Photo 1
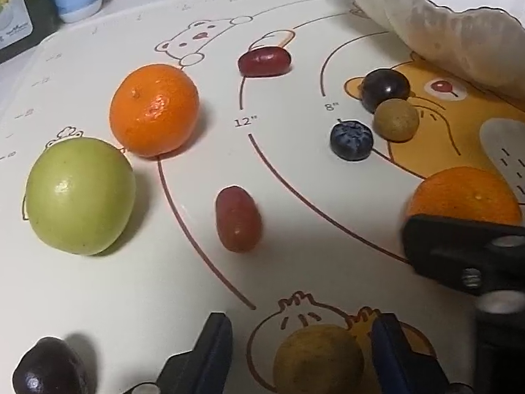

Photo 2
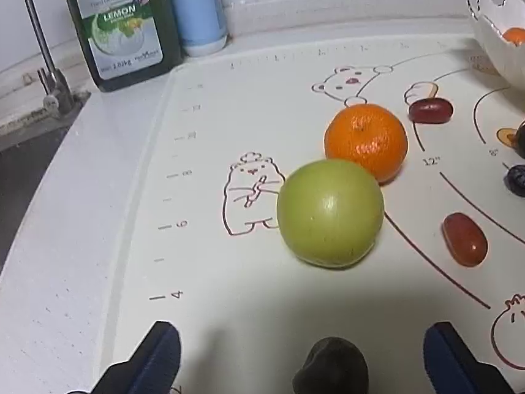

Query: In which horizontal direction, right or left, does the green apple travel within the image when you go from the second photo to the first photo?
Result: Left.
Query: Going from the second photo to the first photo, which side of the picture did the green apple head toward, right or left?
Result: Left.
